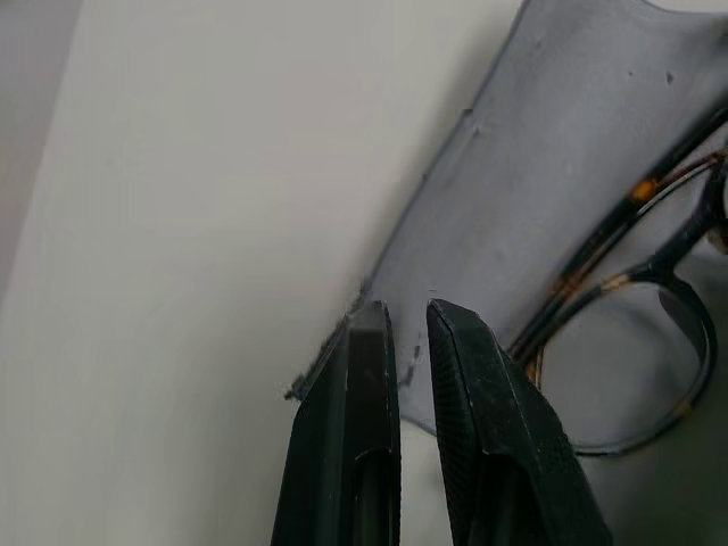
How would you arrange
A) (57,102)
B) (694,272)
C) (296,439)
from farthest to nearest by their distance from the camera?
(57,102) > (694,272) > (296,439)

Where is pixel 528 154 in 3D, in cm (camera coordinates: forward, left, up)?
(13.1, -4.8, 3.5)

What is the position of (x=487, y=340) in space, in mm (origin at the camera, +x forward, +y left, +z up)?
(79, -22, -12)

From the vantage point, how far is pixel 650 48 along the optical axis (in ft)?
0.404

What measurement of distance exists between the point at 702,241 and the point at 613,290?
2.5 cm

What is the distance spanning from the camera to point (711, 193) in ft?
0.382

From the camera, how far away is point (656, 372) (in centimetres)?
12.1

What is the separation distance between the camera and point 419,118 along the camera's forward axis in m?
0.159

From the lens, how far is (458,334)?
80mm

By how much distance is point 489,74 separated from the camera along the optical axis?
0.147m

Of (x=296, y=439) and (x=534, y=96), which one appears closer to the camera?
(x=296, y=439)

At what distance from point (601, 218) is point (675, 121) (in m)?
0.032

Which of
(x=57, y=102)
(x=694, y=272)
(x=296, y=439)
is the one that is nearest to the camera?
(x=296, y=439)

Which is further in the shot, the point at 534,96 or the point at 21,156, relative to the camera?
the point at 21,156

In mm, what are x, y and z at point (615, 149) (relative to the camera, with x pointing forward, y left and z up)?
(125, -71, 35)

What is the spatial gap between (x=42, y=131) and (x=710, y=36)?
334 mm

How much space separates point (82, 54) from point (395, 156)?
0.749 feet

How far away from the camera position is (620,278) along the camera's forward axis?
0.123 metres

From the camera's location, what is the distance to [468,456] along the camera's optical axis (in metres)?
0.064

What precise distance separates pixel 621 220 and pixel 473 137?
0.160ft

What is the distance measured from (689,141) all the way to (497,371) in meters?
0.097

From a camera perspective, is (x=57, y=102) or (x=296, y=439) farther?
(x=57, y=102)

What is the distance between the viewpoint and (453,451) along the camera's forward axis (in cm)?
7.2
